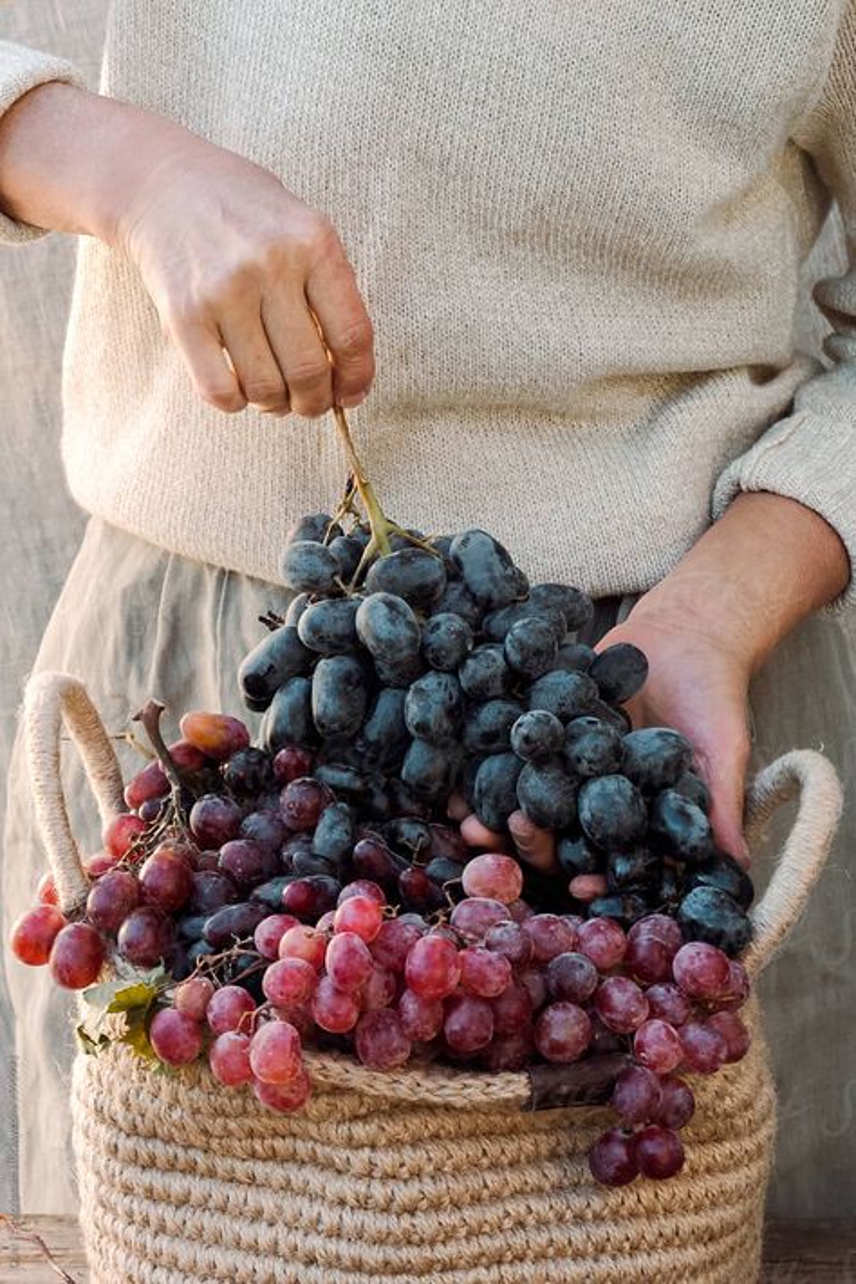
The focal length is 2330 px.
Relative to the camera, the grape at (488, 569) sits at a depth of 838 mm.
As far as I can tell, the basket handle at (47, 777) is 843 mm from the camera.
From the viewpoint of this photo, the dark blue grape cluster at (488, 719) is 811 mm away.
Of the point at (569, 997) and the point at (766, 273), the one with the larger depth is the point at (766, 273).
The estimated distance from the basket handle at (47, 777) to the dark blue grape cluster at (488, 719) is 164 mm.
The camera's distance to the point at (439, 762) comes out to 808 mm.
